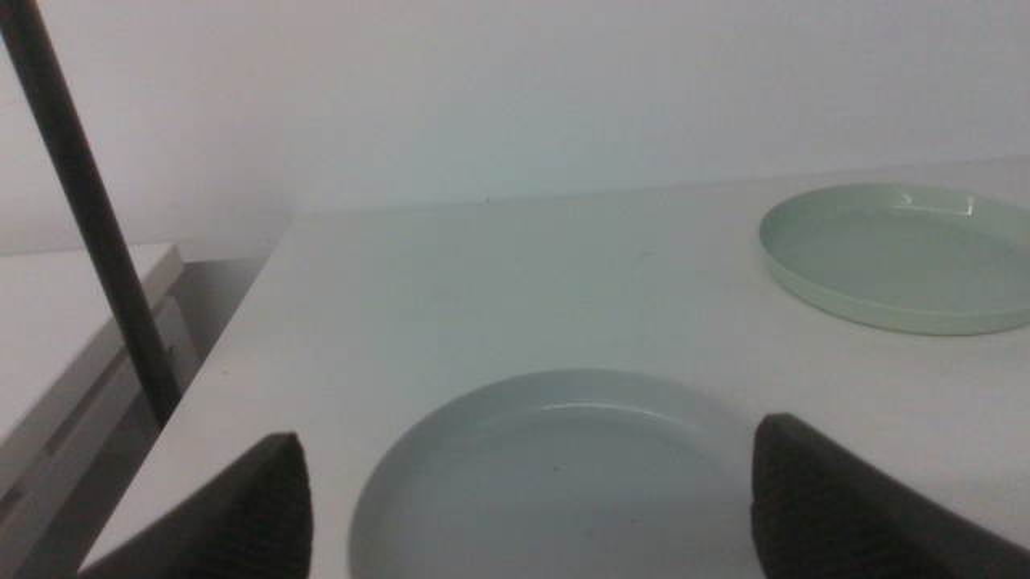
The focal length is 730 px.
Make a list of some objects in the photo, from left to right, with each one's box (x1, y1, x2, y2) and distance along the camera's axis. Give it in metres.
black pole: [0, 0, 180, 426], 0.317 m
gray plate: [349, 370, 763, 579], 0.336 m
light green plate: [760, 183, 1030, 335], 0.489 m

